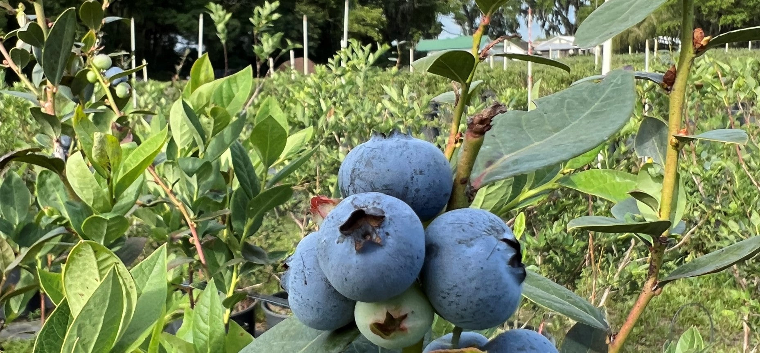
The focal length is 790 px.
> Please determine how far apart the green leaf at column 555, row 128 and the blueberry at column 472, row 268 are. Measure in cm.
about 3.4 cm
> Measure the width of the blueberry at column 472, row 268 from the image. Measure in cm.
about 1.8 cm
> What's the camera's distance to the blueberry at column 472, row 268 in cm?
about 11.8 cm
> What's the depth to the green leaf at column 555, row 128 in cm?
about 13.8 cm
